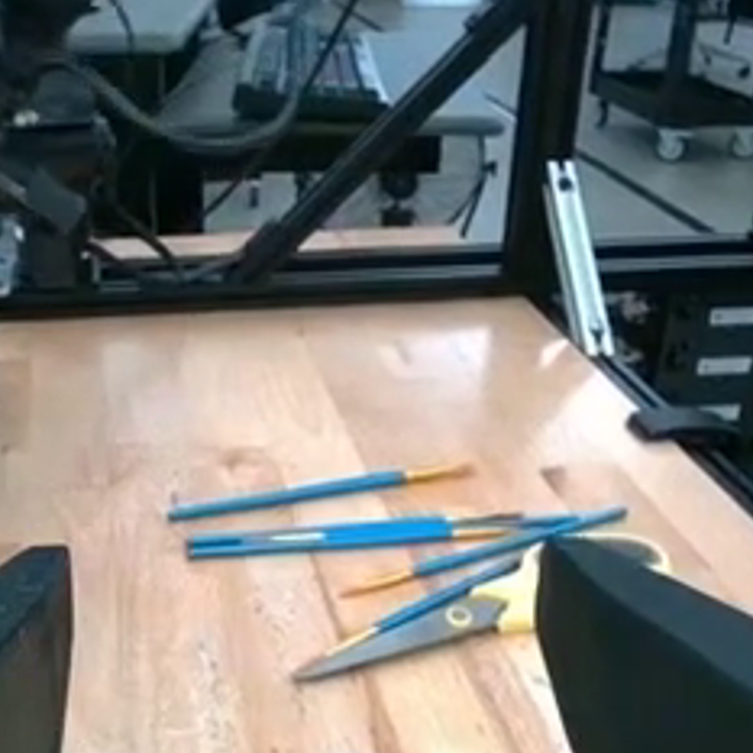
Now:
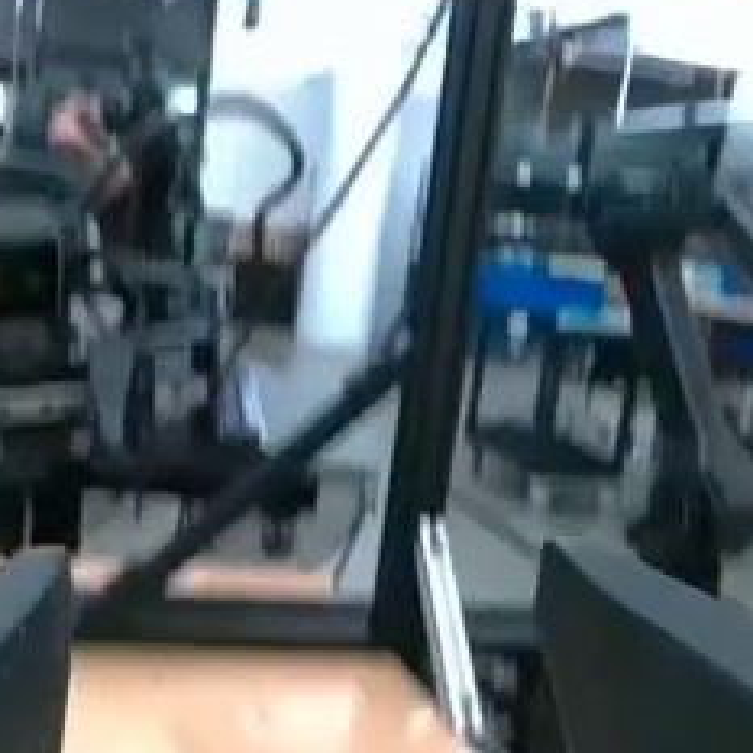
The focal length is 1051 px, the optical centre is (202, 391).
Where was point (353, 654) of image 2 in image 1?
[486, 300]
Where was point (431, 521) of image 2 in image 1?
[559, 167]
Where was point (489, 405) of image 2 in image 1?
[617, 49]
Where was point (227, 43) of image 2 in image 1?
out of view
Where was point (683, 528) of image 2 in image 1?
out of view
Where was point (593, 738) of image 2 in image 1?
on the gripper
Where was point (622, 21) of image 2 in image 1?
out of view
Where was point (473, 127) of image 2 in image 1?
out of view
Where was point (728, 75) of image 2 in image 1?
out of view
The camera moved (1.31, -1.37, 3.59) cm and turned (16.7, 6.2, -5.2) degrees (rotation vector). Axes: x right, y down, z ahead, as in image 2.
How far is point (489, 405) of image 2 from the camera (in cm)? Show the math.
In image 1: (617, 49)
Lens distortion: small
Corrected for the turn = (617, 49) rotated by (-16.7, -6.2, 5.2) degrees = (489, 403)
Shift in y = 403 - 405 = -2 px, too small to triangulate
Depth by eye ≈ 433.3 cm
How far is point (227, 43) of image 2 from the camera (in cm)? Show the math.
In image 1: out of view, so can't triangulate
Depth by eye ≈ 482.4 cm
